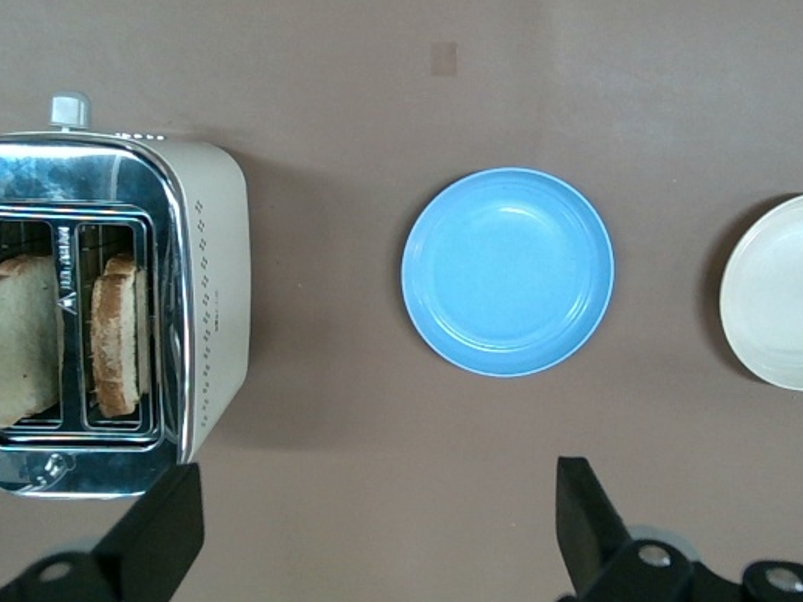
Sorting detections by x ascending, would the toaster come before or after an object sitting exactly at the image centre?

Before.

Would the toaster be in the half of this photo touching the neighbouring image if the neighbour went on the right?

No.

